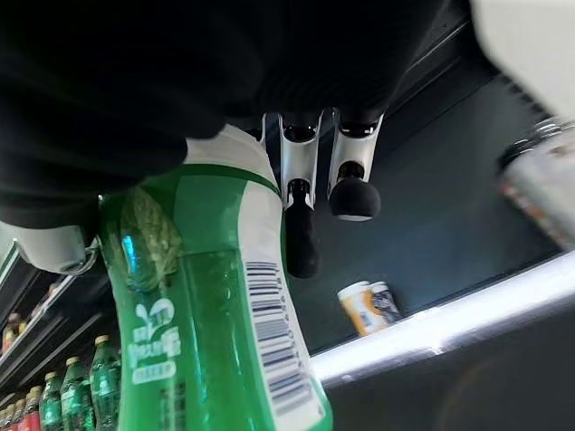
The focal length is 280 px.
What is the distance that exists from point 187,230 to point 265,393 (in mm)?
43

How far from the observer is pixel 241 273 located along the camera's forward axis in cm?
7.4

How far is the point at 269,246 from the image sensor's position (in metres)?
0.085

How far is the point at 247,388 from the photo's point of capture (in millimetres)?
63

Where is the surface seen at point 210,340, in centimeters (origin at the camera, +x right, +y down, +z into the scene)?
(-1.8, 3.0, 6.6)

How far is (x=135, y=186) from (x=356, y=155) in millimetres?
86

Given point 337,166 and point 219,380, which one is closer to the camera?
point 219,380

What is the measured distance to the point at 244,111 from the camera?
0.231ft

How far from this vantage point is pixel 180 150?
0.067 metres

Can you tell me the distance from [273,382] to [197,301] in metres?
0.027

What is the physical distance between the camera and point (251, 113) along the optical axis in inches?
2.83

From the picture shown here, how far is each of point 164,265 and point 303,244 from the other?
2.33 inches

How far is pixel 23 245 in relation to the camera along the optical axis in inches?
3.21

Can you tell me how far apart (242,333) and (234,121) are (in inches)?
2.19

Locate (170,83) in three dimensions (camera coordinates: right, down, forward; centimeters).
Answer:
(-2.1, -2.4, 5.2)

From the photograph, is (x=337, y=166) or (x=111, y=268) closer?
(x=111, y=268)

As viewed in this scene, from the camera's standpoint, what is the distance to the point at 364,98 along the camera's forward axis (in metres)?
0.074

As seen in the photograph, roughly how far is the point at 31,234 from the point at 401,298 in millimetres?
539

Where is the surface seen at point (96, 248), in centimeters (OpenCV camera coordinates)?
(-5.9, 1.0, 8.7)

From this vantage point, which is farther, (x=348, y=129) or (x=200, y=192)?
(x=348, y=129)

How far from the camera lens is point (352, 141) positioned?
11.6 cm
